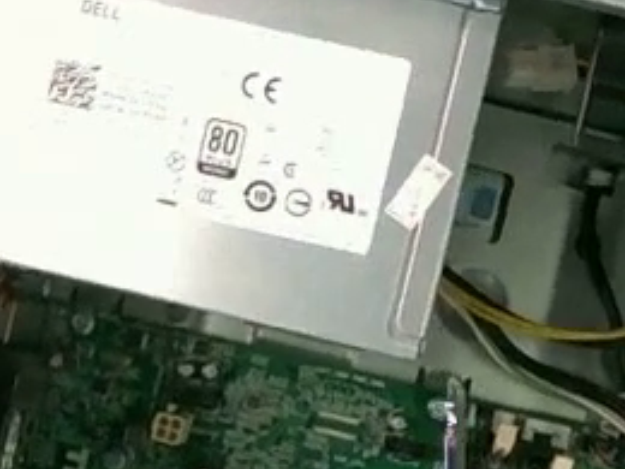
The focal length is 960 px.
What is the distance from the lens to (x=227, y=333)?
35.1cm

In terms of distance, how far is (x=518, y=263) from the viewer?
1.146 ft

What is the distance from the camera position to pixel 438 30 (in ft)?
0.678

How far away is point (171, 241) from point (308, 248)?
0.096ft

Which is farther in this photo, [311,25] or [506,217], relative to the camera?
[506,217]

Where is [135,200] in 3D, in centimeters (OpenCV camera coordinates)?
(-3.7, -0.7, 20.9)

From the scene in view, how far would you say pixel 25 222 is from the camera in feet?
0.692

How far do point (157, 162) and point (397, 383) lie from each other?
0.523ft

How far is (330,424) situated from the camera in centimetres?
33.9

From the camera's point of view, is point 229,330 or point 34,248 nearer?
point 34,248

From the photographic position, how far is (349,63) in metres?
0.207

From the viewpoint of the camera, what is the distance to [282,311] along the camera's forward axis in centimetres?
20.3

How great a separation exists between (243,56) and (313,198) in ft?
0.111

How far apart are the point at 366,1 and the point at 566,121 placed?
17.1 centimetres

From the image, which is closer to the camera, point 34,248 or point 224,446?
point 34,248

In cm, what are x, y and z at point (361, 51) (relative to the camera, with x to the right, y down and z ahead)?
(1.1, -3.8, 20.8)

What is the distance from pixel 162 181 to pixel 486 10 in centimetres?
7.8

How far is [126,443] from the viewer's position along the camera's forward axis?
341mm

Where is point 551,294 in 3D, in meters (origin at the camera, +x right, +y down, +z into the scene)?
(0.088, 0.022, 0.346)

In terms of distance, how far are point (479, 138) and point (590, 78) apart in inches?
6.05

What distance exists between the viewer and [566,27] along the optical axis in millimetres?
224
